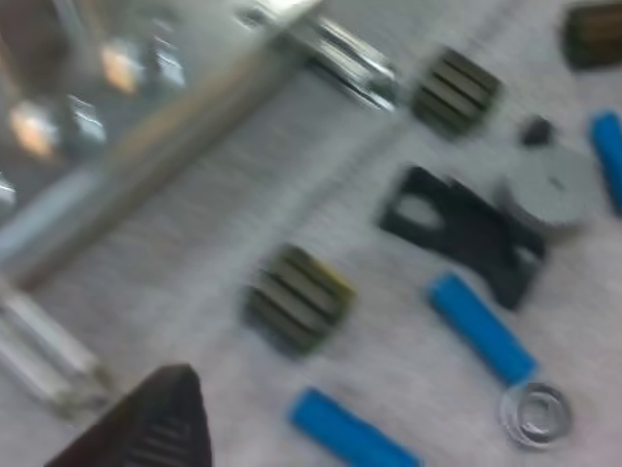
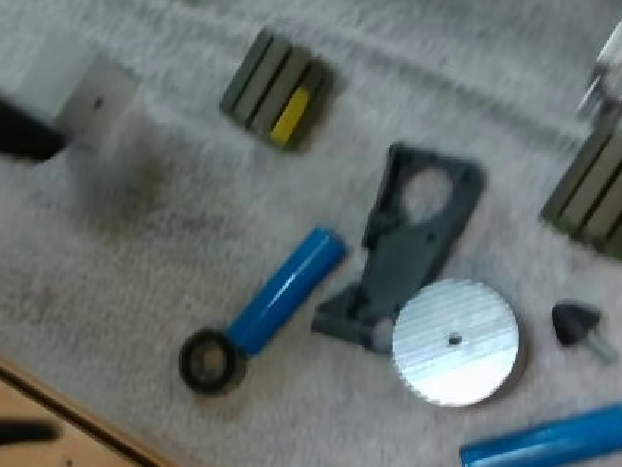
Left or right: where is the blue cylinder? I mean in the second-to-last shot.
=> right
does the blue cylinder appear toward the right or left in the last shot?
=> right
